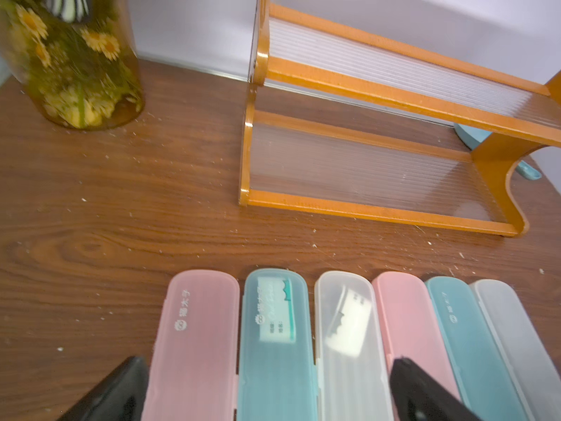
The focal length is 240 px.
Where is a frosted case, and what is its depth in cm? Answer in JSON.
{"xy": [543, 393], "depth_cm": 28.9}
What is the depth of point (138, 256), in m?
0.27
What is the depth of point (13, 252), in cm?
24.6
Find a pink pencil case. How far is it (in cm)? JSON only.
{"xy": [192, 386], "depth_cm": 20.9}
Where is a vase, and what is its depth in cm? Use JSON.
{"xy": [63, 42], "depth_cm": 26.4}
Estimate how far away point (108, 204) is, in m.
0.29
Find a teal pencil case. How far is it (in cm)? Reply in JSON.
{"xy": [276, 369], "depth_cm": 23.1}
